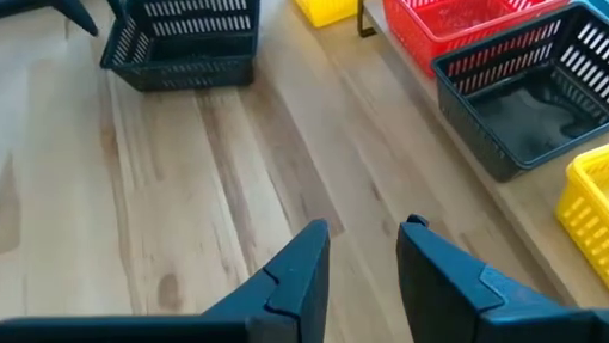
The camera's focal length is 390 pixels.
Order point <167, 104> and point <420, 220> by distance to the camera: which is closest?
point <420, 220>

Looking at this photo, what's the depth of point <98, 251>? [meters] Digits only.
0.345

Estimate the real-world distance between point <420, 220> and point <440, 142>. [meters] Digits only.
0.089

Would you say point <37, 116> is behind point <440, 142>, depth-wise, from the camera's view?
Yes.

